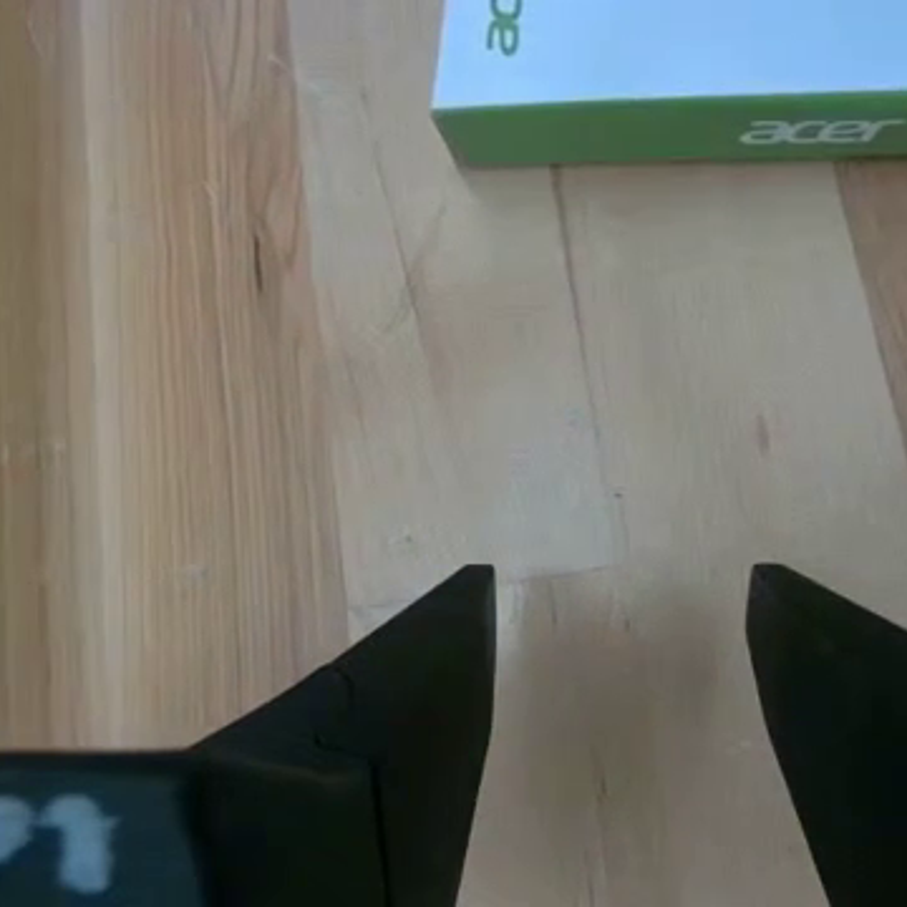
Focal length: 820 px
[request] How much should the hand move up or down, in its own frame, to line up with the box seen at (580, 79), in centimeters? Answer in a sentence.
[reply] Move 6.8 cm up.
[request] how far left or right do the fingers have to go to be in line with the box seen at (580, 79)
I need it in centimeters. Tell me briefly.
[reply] For the box seen at (580, 79): 0.6 cm left.
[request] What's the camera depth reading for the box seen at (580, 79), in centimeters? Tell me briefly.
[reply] 12.4 cm, roughly.
